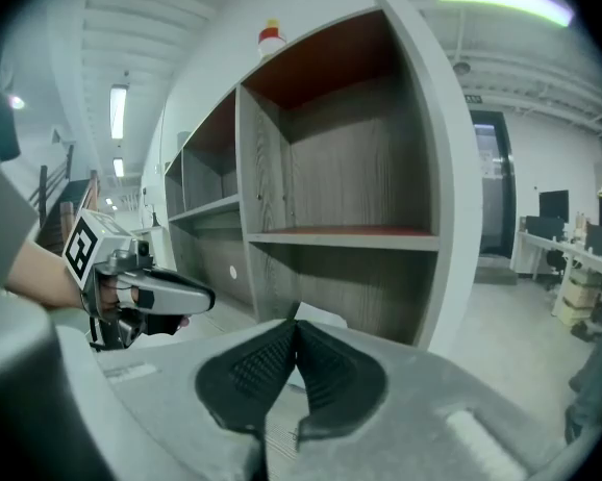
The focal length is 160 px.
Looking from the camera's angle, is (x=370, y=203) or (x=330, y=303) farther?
(x=330, y=303)

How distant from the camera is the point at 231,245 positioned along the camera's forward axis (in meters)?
0.519

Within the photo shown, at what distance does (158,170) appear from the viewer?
1.176 metres

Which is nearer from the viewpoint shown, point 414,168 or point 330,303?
point 414,168

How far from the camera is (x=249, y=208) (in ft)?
0.803

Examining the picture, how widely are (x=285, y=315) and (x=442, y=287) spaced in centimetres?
30.2

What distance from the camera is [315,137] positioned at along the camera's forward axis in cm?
28.0

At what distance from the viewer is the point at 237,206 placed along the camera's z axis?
0.329 meters

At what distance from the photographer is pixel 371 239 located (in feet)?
0.455

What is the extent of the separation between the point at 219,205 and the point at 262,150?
134 millimetres

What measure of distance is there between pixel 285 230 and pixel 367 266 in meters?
0.159

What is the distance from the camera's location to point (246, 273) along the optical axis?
49.8 cm

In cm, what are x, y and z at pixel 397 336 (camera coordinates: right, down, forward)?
(18.8, 18.7, 25.0)

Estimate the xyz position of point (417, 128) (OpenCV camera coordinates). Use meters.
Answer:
(0.176, -0.169, 0.176)

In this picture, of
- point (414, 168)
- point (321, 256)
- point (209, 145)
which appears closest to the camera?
point (414, 168)

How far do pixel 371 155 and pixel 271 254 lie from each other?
249 mm

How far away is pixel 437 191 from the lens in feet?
0.370

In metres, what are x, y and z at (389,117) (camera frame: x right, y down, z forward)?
(0.144, -0.202, 0.199)

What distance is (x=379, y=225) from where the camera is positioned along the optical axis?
0.244m

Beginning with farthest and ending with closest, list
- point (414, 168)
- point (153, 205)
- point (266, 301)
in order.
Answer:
point (153, 205)
point (266, 301)
point (414, 168)

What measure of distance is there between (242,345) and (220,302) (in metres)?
0.589

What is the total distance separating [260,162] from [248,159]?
2.7 centimetres
